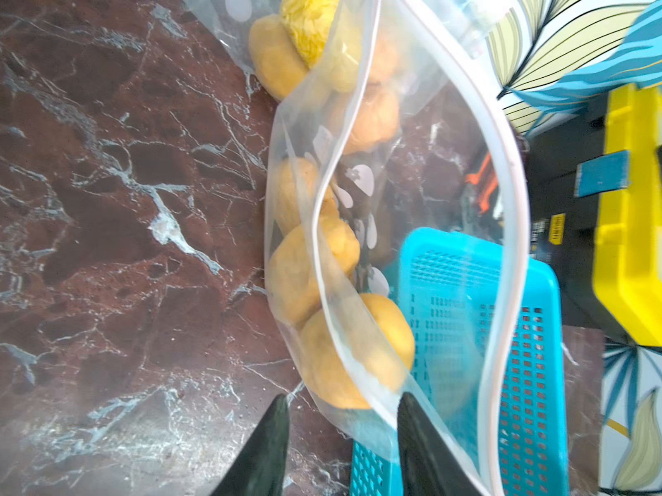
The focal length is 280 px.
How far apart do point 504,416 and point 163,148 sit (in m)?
0.485

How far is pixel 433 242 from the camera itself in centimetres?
24.8

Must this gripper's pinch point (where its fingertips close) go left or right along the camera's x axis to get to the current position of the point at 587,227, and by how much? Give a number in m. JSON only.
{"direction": "right", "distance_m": 0.354}

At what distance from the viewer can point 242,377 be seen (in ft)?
0.853

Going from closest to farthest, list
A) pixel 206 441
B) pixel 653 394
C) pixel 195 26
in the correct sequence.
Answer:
pixel 206 441 → pixel 195 26 → pixel 653 394

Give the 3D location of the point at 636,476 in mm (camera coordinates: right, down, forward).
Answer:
(623, 436, 536)

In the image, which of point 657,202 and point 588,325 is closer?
point 657,202

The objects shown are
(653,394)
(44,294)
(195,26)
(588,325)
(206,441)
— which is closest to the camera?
(44,294)

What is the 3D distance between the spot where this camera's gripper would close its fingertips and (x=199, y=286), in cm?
19.9

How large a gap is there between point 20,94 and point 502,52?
24.69 inches

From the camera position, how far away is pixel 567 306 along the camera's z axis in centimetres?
39.9

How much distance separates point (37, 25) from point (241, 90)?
14.9 centimetres

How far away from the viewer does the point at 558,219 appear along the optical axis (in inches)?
16.51

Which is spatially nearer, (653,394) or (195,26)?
(195,26)

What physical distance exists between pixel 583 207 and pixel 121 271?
22.29 inches

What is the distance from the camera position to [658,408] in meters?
0.546

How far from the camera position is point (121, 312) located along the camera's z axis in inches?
8.88

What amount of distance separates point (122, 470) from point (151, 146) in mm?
241

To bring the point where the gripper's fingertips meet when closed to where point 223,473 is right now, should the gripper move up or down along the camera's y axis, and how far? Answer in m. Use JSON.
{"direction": "down", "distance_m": 0.133}

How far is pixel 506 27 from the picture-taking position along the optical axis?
0.440m

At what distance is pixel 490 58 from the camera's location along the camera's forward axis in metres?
0.487

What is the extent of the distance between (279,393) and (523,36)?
24.15 inches

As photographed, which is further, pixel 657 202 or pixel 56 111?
pixel 657 202

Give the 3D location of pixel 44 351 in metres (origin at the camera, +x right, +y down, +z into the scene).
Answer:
(-0.200, 0.068, 0.204)

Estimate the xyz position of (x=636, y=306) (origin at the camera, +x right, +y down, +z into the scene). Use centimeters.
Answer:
(38.0, 6.8, 32.7)

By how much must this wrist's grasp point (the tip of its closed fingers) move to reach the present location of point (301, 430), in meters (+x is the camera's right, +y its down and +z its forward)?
(-0.033, 0.121, 0.184)

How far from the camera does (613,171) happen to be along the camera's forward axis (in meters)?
0.377
